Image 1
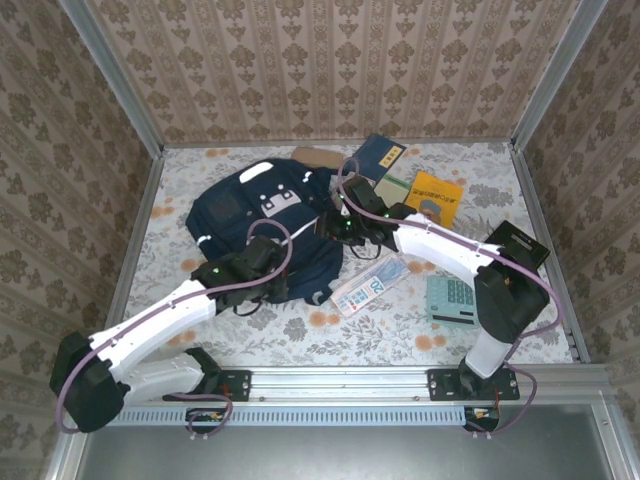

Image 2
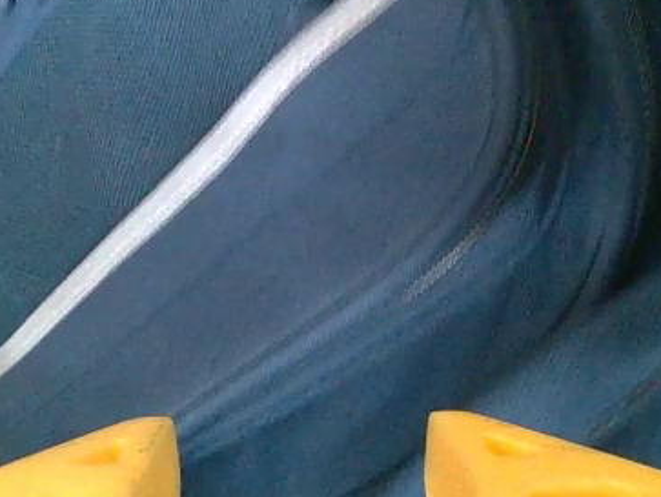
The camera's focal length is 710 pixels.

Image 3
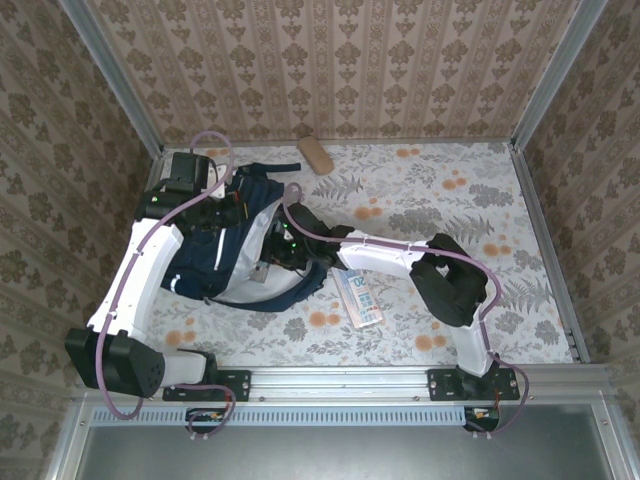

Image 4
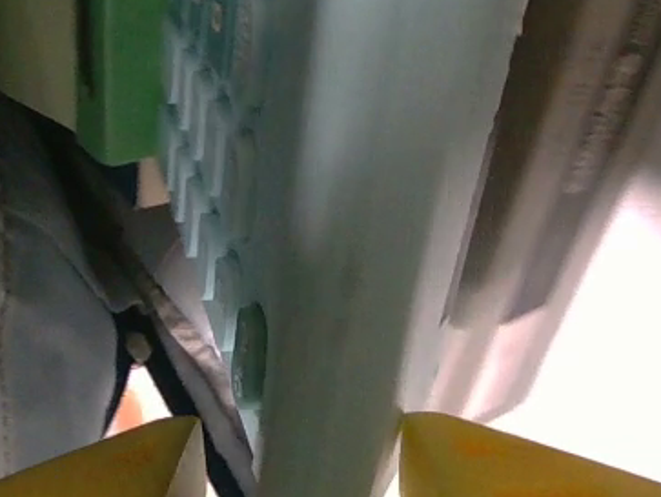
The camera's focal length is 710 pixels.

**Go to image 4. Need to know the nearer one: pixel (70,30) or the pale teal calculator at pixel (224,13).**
The pale teal calculator at pixel (224,13)

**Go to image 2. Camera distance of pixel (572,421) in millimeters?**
Around 169 mm

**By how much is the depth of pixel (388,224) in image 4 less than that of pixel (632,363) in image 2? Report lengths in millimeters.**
100 mm

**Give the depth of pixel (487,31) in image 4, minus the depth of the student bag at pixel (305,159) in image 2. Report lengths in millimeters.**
-127 mm

